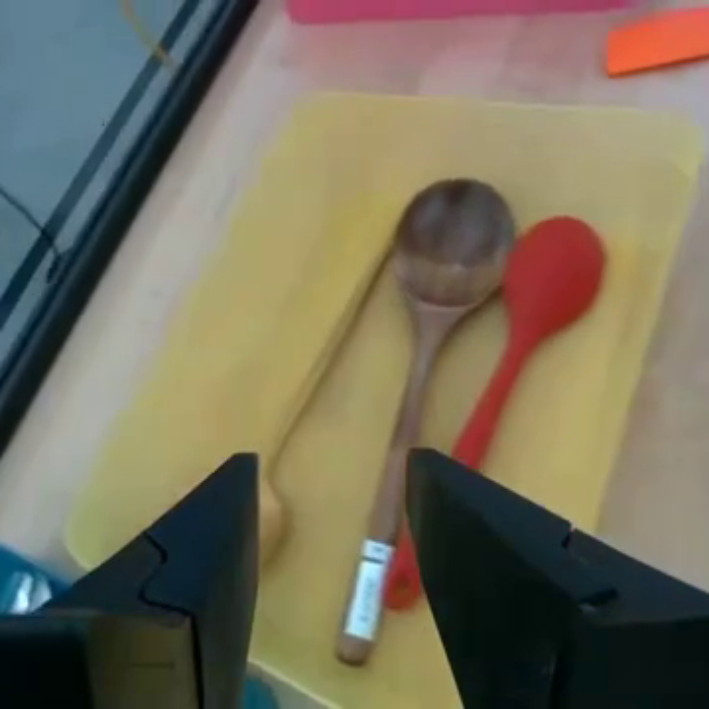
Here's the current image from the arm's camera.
How far must the arm move sideways so the gripper is aligned with the wooden spoon at (455, 227)? Answer: Looks like 8.0 cm right.
Align with the red spoon at (552, 276): left or right? Answer: Right, as far as I can tell.
Say the depth of the red spoon at (552, 276). Answer: Roughly 28.5 cm.
How far should the end effector advance along its axis to be level with the yellow tray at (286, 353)? Answer: About 22.8 cm along the axis.
How far to go forward till I'm level with the wooden spoon at (455, 227)? Answer: 21.3 cm.
How far above or below the gripper's pointing line does the wooden spoon at (455, 227) sit in the in-hand camera? Answer: Offset is 1.2 cm up.
